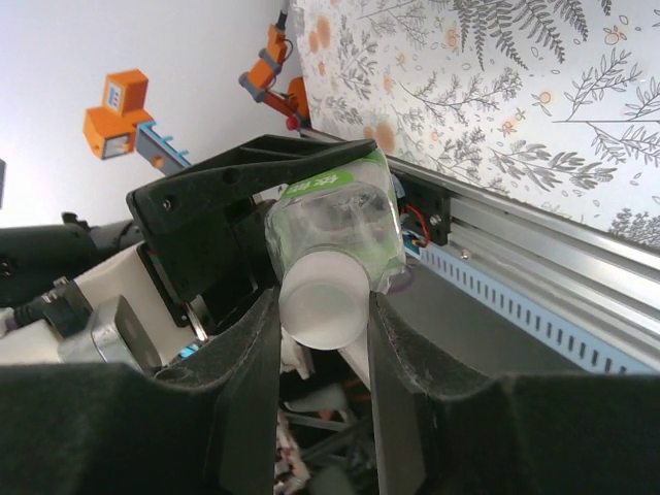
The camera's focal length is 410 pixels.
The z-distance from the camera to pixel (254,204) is 0.263 m.
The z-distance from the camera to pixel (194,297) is 0.210 m.
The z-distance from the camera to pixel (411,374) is 0.076 m.
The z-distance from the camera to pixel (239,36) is 0.663 m.
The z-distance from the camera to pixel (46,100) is 0.575 m.
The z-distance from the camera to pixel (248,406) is 0.085 m.
